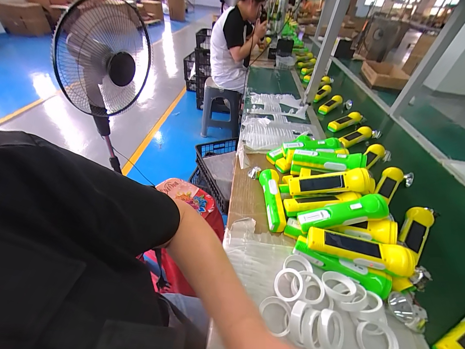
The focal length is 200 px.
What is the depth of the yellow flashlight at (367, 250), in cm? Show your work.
Opposite edges: (307, 237), (416, 265)
Actual size ≈ 19.6 cm
Size in the image = √((416 − 307)² + (265 − 237)²) = 113 px
Distance = focal length × actual size / size in the image = 200 × 19.6 / 113 = 34.7 cm
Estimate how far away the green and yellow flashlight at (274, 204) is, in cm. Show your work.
Opposite edges: (267, 169), (277, 232)
Actual size ≈ 15.6 cm
Size in the image = √((277 − 267)² + (232 − 169)²) = 64 px
Distance = focal length × actual size / size in the image = 200 × 15.6 / 64 = 48.8 cm
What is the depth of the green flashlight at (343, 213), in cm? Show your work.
Opposite edges: (298, 221), (387, 204)
Actual size ≈ 18.1 cm
Size in the image = √((387 − 298)² + (221 − 204)²) = 91 px
Distance = focal length × actual size / size in the image = 200 × 18.1 / 91 = 39.8 cm
